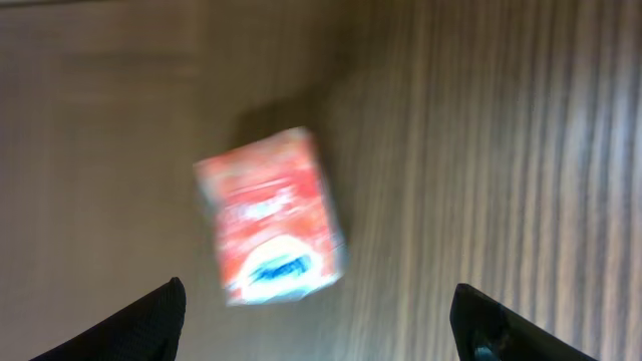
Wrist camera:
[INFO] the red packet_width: 5.4 centimeters.
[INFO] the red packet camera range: 14.7 centimeters.
